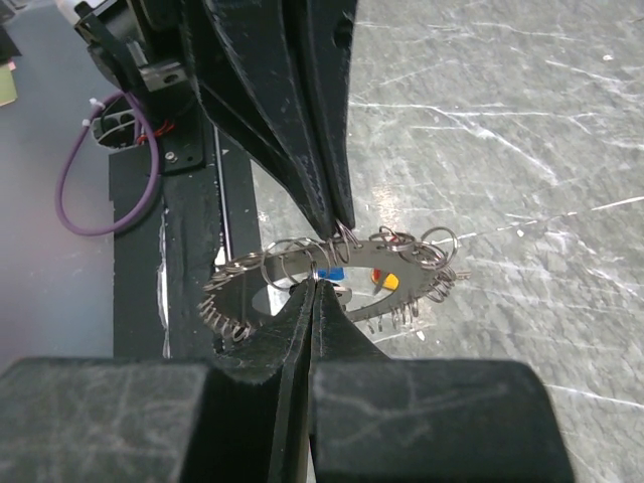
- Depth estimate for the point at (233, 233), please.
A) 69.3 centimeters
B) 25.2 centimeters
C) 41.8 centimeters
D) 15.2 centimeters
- C
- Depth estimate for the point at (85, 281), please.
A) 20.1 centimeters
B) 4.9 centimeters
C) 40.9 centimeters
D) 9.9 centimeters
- C
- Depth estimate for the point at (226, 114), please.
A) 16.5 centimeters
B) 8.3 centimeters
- A
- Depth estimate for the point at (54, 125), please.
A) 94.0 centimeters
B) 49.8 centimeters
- B
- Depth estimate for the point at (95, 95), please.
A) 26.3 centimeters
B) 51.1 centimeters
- B
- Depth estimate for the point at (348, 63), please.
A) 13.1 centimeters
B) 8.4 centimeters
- A
